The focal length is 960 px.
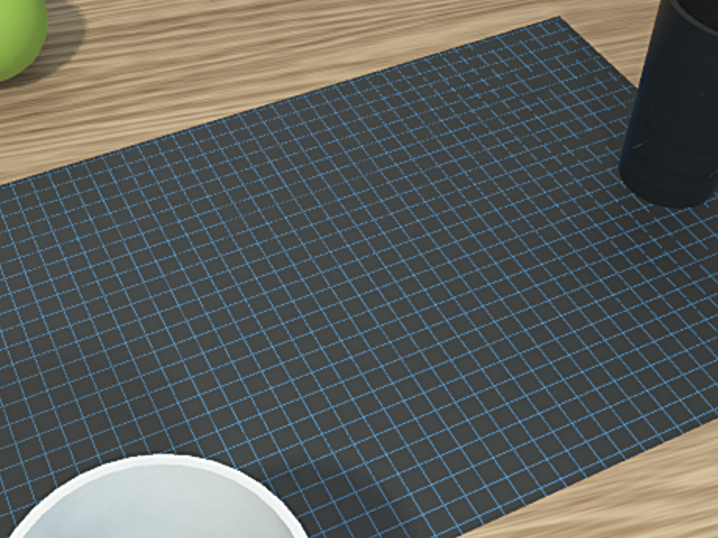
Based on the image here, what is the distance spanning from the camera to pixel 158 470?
0.262 m

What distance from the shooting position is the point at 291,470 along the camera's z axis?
383mm

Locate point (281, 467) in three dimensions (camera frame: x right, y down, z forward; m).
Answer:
(-0.031, 0.080, 0.384)

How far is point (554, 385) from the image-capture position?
1.379 ft

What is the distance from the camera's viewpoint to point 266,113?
1.704ft

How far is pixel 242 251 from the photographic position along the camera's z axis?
455 millimetres

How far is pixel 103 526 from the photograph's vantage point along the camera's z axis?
27.6 cm

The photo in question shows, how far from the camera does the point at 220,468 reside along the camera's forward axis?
260 mm

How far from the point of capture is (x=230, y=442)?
15.30 inches

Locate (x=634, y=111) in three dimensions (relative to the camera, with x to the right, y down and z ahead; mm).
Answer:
(130, -75, 480)

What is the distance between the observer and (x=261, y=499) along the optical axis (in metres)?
0.256
